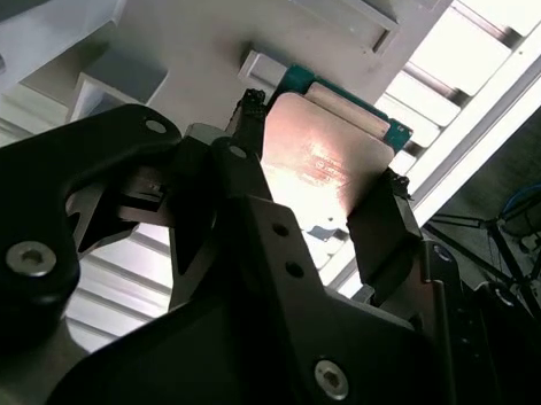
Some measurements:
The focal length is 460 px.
- Estimate how far from the lens point (109, 281) is. Measure in m. Round it. Tell me briefly.
- Close to 0.36 metres.
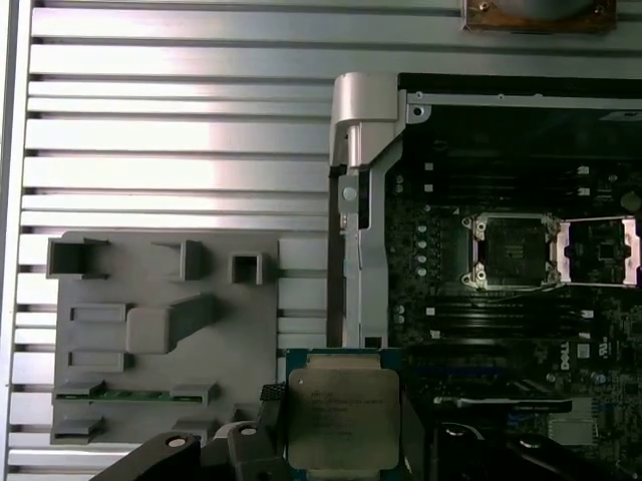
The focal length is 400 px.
- Estimate how far from the lens point (415, 177) is. Measure in m. Round it. Tell me briefly.
- Close to 0.38 metres.
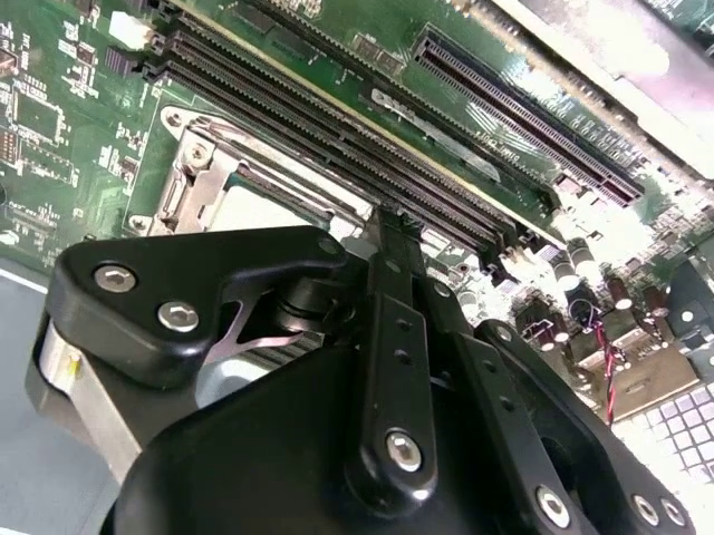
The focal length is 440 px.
- Estimate how far from the lens point (116, 287) is. Measure in m. Round it. Tell me briefly.
- Close to 0.07 metres.
